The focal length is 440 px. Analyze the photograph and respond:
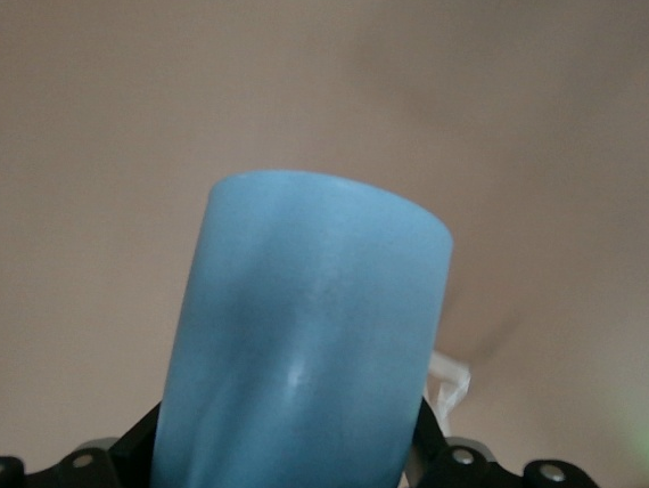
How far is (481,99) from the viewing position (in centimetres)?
38.0

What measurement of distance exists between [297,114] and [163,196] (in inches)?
6.38

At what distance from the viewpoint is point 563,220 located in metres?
0.419

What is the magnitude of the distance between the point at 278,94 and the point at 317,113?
1.50 inches

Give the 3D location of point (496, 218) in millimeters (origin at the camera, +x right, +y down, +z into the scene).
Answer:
(165, -24, 424)

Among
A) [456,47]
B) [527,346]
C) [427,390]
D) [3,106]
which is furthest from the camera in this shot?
[427,390]

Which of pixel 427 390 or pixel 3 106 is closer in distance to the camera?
pixel 3 106

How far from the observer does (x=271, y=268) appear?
0.335 feet

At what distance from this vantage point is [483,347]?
1.607 ft

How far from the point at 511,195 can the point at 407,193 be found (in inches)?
3.81

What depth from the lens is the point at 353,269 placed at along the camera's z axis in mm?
102

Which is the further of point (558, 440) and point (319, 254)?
point (558, 440)

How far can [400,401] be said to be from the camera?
0.368ft

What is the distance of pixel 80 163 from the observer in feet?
1.440

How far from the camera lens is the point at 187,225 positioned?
0.458 meters

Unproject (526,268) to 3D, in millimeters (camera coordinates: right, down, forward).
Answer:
(203, 25, 443)

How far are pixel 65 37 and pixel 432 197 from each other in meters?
0.360
